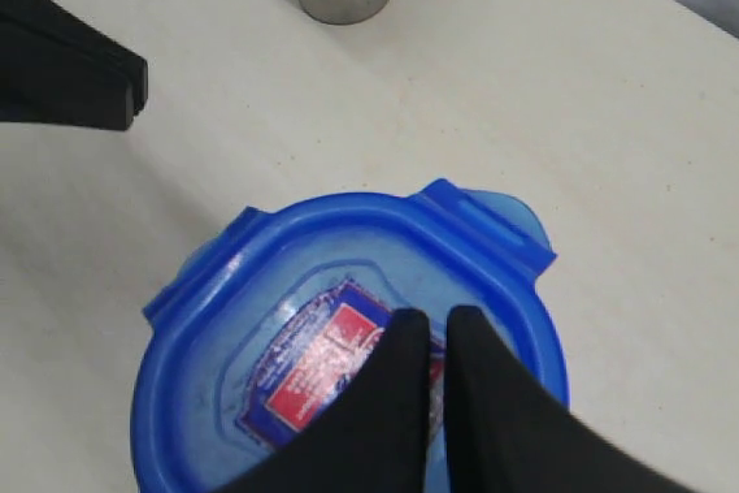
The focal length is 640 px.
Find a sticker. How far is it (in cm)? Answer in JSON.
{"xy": [318, 371], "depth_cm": 12.6}
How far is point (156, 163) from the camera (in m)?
0.35
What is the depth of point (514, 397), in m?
0.08
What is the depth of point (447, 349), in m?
0.11
